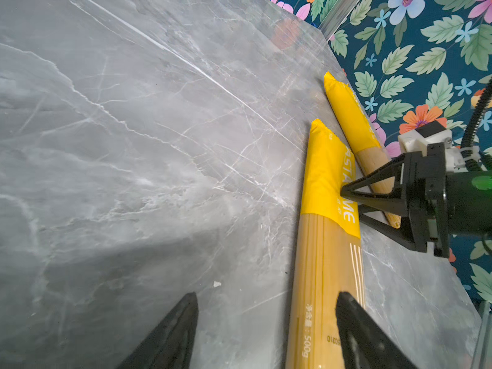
Prompt: Which direction, left or right, aligns the end effector with the yellow bag near (329, 271)?
Response: Right.

Prompt: How far must the end effector move forward until its tips are level with the yellow bag near (329, 271) (cm)? No need to be exact.
Response: The yellow bag near (329, 271): 7 centimetres.

